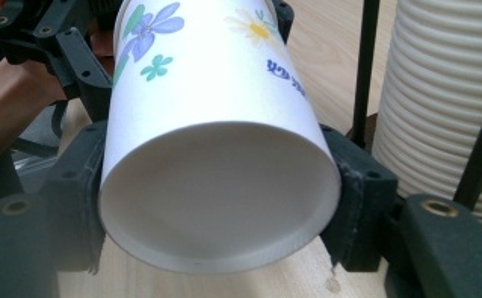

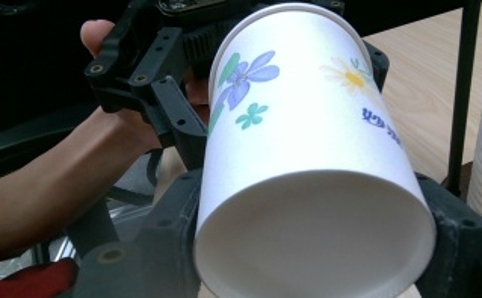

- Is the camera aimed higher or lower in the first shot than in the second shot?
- lower
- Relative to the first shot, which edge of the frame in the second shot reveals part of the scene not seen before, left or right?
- left
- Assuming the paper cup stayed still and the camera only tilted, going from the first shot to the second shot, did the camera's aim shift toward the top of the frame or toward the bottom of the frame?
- toward the top of the frame
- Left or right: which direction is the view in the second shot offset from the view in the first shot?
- left
